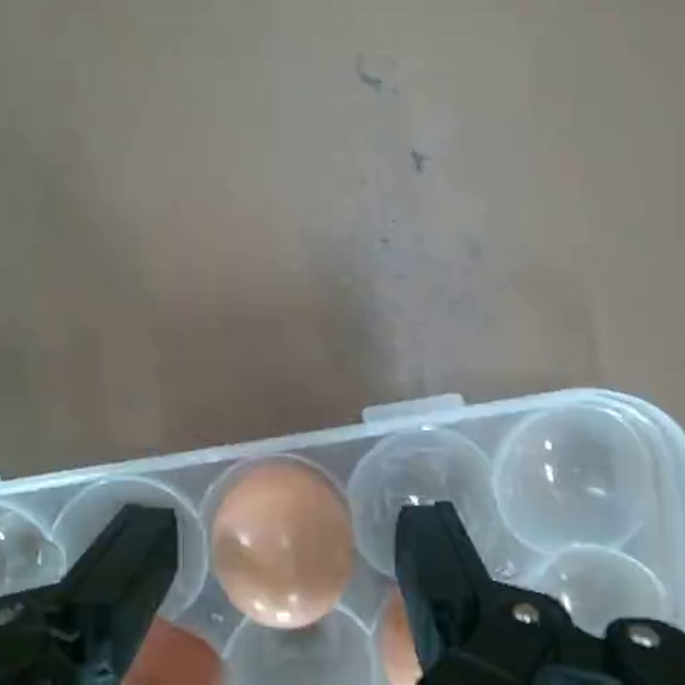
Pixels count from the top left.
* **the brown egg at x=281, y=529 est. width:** 42 millimeters.
